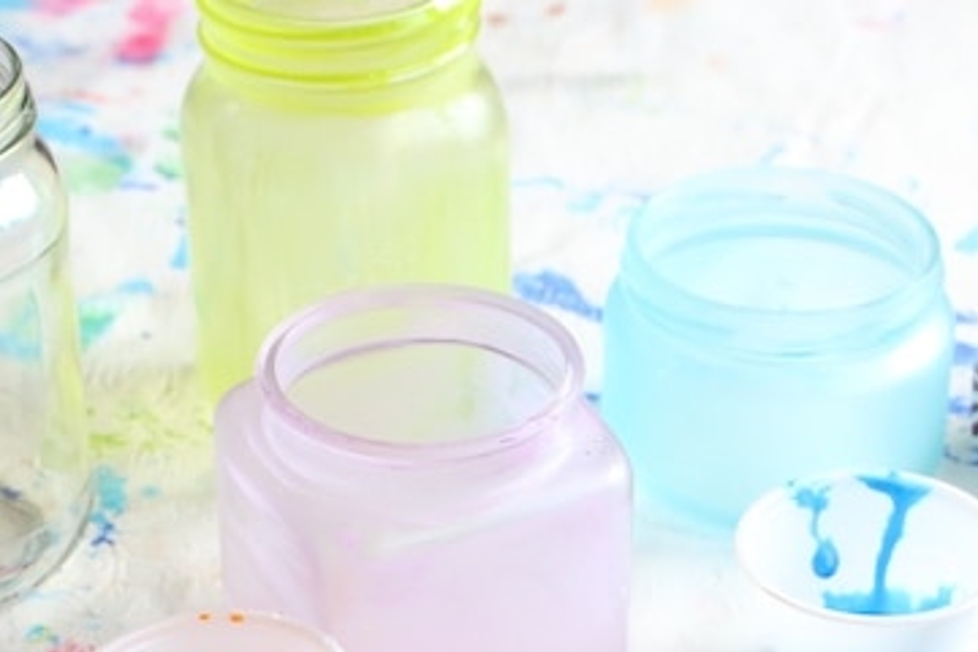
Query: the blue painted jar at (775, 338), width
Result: 9.0cm.
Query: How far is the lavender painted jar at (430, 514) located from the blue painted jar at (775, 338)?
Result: 11.4cm.
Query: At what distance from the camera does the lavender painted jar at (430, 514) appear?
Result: 80.9cm.
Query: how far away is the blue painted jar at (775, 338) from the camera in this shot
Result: 87.6cm.
